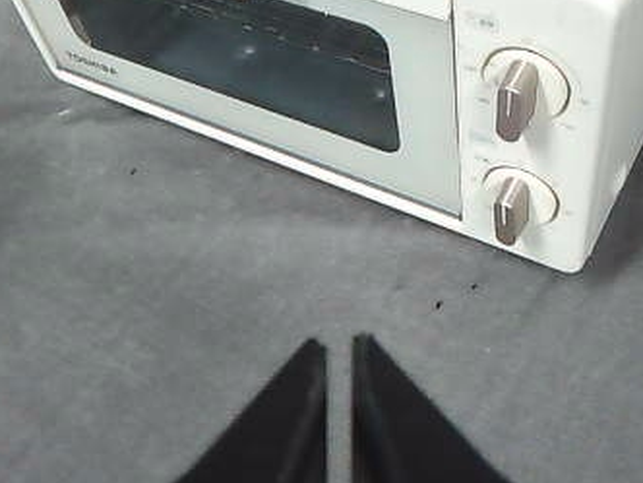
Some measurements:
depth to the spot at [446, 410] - 439 mm.
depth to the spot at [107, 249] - 527 mm.
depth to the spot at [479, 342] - 456 mm.
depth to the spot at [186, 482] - 87 mm.
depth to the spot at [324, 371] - 123 mm.
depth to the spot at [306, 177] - 534 mm.
